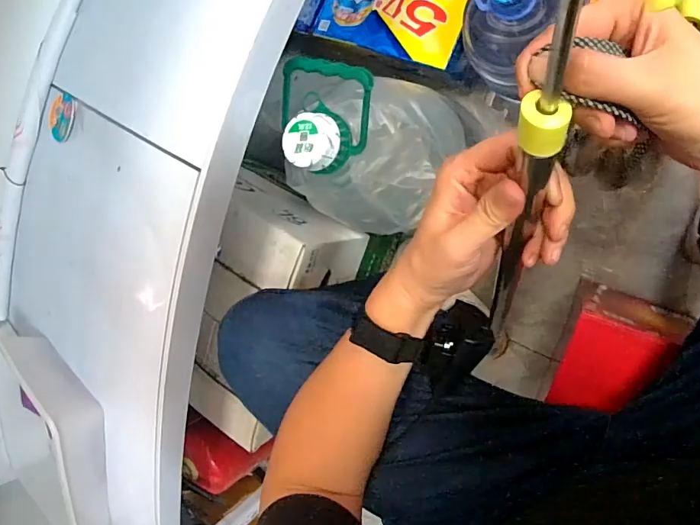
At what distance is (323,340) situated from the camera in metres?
0.463

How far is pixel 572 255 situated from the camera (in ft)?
2.626

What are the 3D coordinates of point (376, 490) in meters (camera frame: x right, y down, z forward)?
(0.016, 0.248, 0.472)

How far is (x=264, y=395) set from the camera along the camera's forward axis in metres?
0.469

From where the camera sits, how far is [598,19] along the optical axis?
182mm

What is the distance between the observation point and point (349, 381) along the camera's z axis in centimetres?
36.1

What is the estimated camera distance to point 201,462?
766mm

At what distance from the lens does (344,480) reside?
0.370 meters

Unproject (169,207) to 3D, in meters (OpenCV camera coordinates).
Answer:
(-0.193, -0.053, 0.467)

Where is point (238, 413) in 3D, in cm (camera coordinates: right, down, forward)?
(-19.3, 24.3, 73.2)

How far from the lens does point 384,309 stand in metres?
0.354

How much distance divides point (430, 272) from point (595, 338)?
332 millimetres

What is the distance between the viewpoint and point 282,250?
64.2cm
